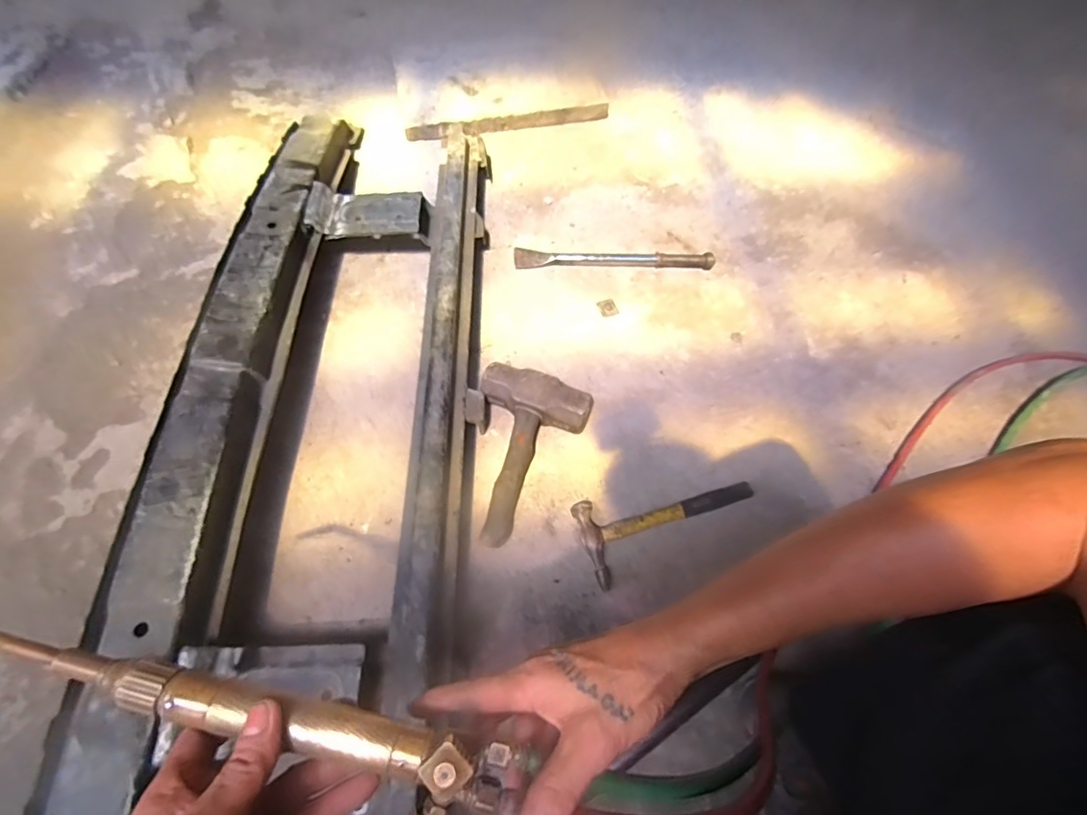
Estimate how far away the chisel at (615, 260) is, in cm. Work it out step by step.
Opposite edges: (514, 258), (715, 259)
True span ≈ 35.7 cm
Span in pixels = √((715 − 514)² + (259 − 258)²) = 201 px
Focal length ≈ 480 px
Distance from the camera = focal length × true span / span in pixels = 480 × 35.7 / 201 = 85.3 cm
